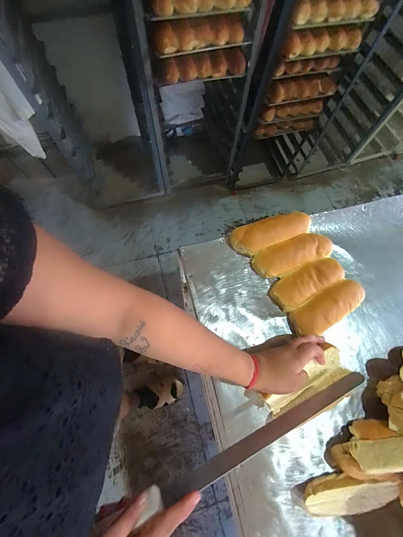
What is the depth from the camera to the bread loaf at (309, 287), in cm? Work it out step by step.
Edge pixels: (273, 302), (340, 264)
Actual size across the view ≈ 14.6 cm
Size in the image = √((340 - 273)² + (302 - 264)²) = 77 px
Focal length ≈ 230 px
Depth = focal length · actual size / size in the image = 230 · 14.6 / 77 = 43.6 cm
